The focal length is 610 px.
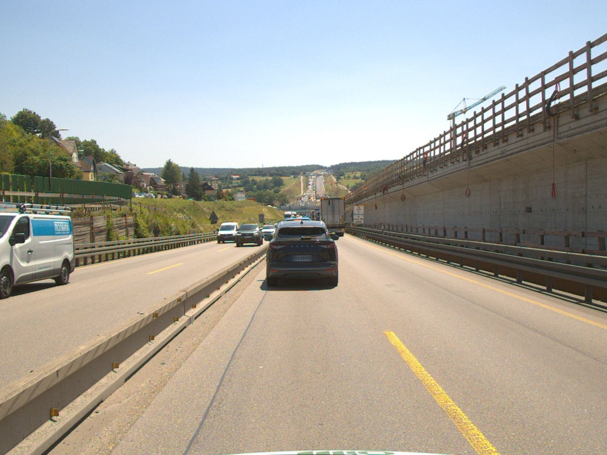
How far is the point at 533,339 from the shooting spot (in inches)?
320

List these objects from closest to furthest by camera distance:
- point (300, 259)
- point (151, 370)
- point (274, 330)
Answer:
1. point (151, 370)
2. point (274, 330)
3. point (300, 259)

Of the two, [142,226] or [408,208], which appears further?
[408,208]

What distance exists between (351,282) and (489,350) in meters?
8.78

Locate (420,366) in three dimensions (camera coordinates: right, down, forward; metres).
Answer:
(1.28, 1.45, 6.69)

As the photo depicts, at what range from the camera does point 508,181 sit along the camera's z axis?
27.0 metres

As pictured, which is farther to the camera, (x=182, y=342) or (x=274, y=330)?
(x=274, y=330)

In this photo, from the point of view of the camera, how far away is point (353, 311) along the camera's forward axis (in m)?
11.0

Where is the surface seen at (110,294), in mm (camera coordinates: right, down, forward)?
(-4588, 1520, 14666)

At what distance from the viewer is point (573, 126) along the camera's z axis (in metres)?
18.2

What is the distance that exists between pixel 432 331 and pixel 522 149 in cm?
1553

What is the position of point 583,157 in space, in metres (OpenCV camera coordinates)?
(8.99, -2.13, 19.50)

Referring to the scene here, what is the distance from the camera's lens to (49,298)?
1391 cm

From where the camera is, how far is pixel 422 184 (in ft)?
137

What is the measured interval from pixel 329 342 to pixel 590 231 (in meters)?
11.1

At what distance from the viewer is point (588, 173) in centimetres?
1943

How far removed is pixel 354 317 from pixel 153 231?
3769 centimetres

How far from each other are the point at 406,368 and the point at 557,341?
8.74 ft

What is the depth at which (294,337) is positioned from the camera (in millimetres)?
8505

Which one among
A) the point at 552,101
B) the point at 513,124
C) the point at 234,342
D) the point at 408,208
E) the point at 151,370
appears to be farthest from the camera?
the point at 408,208

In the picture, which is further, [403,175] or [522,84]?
[403,175]

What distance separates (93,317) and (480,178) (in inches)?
923

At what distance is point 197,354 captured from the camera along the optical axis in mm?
7421
